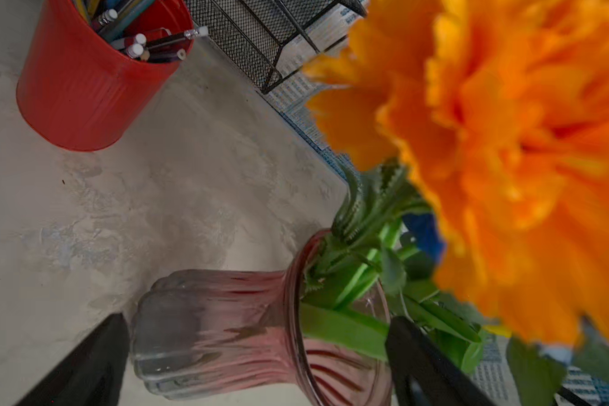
Q1. The pink vase closer than 20 cm to the fingertips?
A1. Yes

